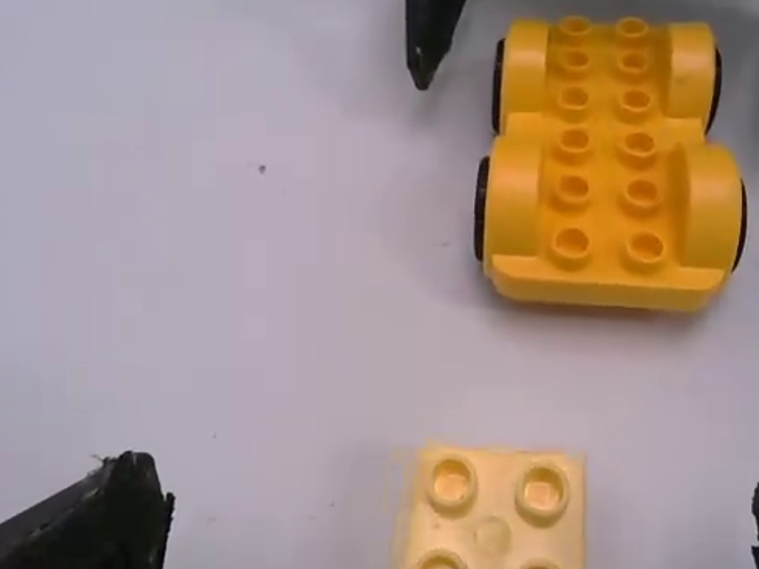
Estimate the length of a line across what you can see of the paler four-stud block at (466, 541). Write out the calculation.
Physical size ≈ 3.2 cm
Edges: (400, 541), (585, 541)
Apparent size = 585 − 400 = 185 px
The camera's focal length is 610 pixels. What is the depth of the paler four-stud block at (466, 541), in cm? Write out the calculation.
Depth = focal length × physical size ÷ apparent size = 610 × 3.2 ÷ 185 = 10.6 cm
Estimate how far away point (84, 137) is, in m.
0.201
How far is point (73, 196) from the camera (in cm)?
18.6
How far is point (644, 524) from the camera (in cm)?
12.3
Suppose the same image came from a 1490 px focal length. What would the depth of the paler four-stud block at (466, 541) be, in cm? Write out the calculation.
Depth = focal length × physical size ÷ apparent size = 1490 × 3.2 ÷ 185 = 25.8 cm
